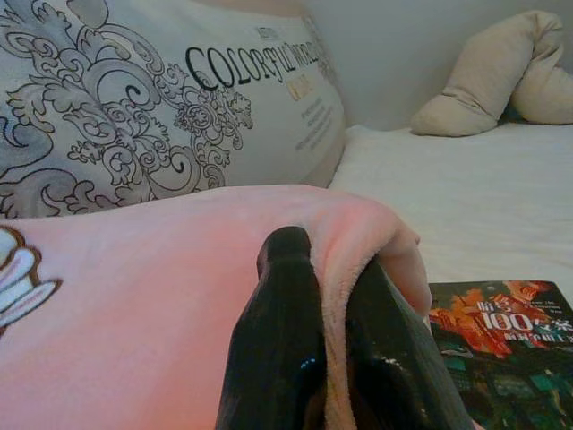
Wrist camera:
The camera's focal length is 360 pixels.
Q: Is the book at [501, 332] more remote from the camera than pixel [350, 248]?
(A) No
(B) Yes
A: (B) Yes
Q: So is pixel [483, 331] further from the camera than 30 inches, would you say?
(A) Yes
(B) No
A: (B) No
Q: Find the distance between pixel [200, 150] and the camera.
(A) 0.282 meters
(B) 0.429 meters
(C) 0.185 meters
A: (B) 0.429 meters
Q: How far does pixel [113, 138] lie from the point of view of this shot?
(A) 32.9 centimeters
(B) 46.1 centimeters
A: (A) 32.9 centimeters
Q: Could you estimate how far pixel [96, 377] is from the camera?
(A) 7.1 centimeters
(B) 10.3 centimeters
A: (B) 10.3 centimeters
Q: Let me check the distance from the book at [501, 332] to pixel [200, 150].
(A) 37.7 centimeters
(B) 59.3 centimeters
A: (A) 37.7 centimeters
